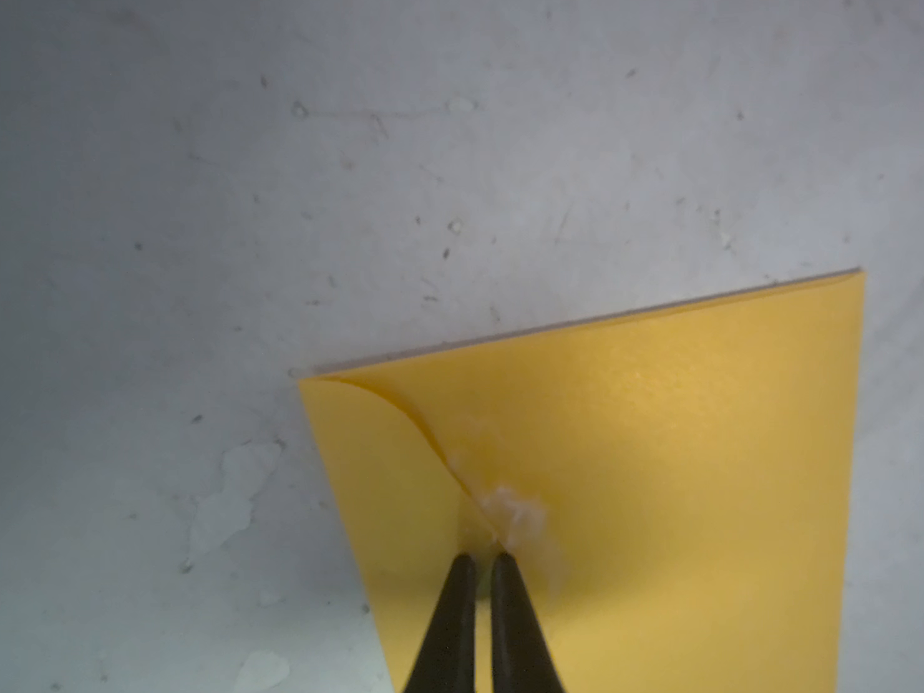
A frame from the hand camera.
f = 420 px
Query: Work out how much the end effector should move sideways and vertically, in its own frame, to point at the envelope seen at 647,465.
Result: right 3.3 cm; up 2.6 cm
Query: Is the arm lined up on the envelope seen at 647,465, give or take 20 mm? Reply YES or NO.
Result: NO
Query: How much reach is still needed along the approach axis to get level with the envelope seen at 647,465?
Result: 0.6 cm
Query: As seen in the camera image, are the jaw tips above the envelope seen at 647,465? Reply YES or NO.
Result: NO
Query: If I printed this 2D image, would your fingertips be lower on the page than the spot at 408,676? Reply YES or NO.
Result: NO
